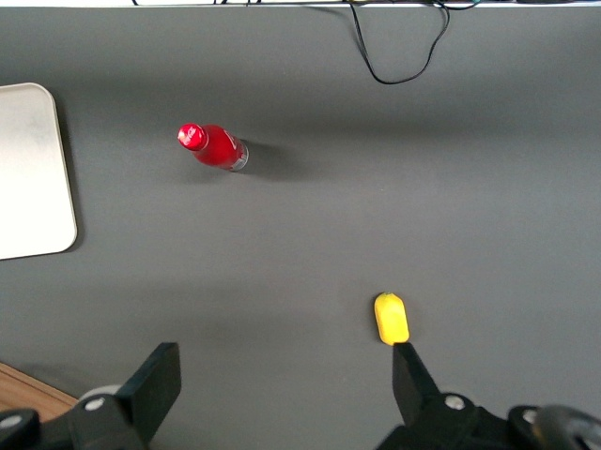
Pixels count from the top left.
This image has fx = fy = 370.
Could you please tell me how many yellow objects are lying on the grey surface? There is one yellow object on the grey surface.
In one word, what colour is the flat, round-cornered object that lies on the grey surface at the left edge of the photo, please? White
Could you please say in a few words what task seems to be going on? Picking up small objects
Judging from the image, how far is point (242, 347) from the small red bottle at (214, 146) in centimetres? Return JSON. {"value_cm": 35.7}
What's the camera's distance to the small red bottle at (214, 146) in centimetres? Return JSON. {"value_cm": 44.0}
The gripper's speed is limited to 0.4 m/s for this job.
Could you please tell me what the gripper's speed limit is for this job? The gripper's speed limit is 0.4 m/s.
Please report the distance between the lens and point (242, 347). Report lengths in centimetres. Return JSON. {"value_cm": 63.1}
